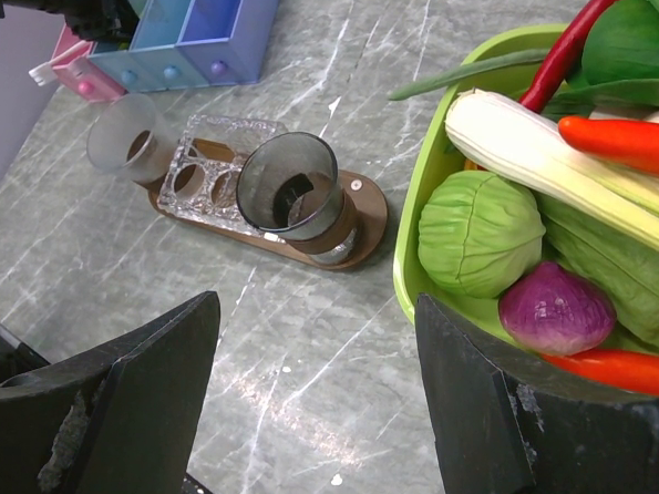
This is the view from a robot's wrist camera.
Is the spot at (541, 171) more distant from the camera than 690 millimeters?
No.
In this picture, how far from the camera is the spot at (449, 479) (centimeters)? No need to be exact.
10 centimeters.
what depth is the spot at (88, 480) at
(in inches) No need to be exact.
3 inches.
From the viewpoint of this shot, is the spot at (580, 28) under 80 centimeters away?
Yes.
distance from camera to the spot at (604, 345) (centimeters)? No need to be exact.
32 centimeters.
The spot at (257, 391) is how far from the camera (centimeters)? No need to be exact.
42 centimeters.
